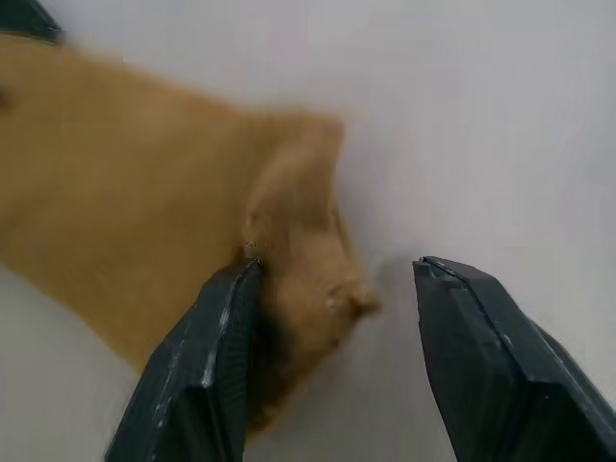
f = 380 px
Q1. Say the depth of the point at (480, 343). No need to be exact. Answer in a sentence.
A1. The estimated depth of the point at (480, 343) from the camera is 6 centimeters.

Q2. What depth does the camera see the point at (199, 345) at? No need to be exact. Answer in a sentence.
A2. The point at (199, 345) has a depth from the camera of 7 centimeters.

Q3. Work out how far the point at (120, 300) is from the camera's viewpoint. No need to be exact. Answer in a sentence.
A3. In camera coordinates, the point at (120, 300) has a depth of 10 centimeters.

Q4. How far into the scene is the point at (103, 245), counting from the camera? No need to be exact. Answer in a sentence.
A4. The distance from the camera to the point at (103, 245) comes out to 10 centimeters.

